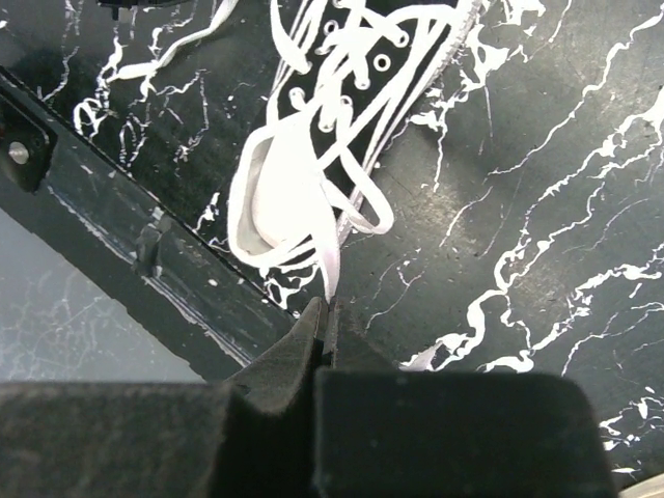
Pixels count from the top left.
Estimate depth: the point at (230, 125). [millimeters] 342 millimeters.
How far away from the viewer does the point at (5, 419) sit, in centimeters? 3.3 centimeters.
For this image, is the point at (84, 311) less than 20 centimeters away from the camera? No.
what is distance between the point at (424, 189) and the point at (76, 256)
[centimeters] 34.5 centimeters.
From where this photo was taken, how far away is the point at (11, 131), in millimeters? 417 millimeters.
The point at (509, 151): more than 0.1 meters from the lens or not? Yes.
